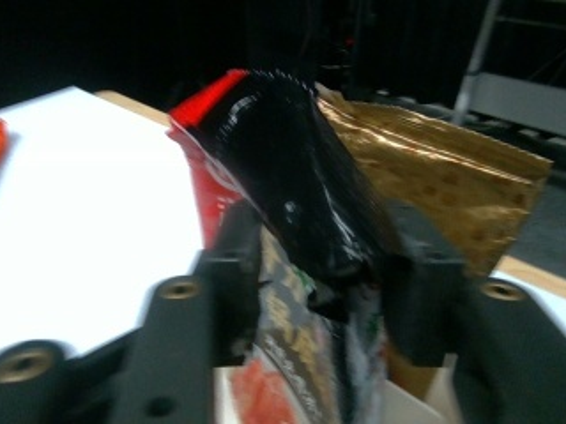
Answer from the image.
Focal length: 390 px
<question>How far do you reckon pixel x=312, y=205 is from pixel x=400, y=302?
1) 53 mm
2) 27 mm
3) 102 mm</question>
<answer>2</answer>
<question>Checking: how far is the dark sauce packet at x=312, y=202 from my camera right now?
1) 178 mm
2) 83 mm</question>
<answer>2</answer>
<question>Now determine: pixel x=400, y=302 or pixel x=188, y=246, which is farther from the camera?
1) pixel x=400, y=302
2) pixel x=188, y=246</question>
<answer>2</answer>
